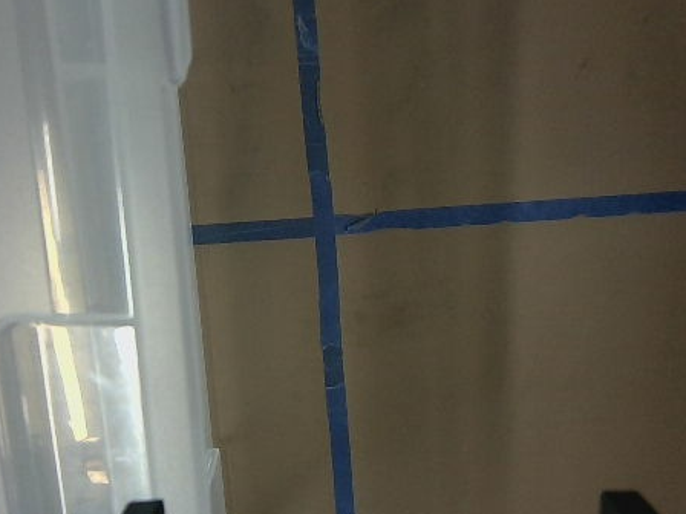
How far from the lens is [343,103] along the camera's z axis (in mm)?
330

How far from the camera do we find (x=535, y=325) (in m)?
0.355

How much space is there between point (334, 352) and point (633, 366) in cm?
14.9

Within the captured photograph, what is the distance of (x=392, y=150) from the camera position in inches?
13.18

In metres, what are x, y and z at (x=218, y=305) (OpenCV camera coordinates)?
(-0.062, 0.024, 0.355)

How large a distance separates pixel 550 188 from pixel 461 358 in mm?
94

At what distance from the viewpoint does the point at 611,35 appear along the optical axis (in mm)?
321

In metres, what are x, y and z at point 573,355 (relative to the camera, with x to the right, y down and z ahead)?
(0.115, 0.049, 0.359)

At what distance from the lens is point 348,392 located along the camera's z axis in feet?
1.198

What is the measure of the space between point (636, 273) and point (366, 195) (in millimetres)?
136

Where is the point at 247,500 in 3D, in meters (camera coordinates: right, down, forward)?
(-0.051, 0.131, 0.381)

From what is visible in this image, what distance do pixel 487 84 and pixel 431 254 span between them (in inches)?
3.29

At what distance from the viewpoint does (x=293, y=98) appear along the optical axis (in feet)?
1.081

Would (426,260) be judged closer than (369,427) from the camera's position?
Yes

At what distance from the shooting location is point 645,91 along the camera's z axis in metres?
0.327

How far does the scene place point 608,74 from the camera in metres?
0.325

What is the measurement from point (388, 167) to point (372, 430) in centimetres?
13.7

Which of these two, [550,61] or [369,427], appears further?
[369,427]

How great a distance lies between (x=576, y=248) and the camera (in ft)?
1.133

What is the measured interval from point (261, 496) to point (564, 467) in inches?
6.31
